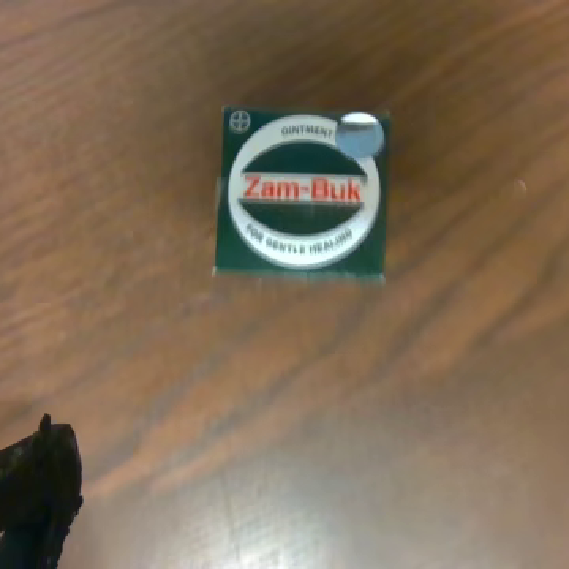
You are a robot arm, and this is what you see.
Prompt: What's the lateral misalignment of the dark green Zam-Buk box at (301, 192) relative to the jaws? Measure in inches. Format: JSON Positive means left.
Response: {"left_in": 0.4}

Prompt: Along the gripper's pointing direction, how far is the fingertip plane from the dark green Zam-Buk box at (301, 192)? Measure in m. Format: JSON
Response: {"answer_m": 0.112}

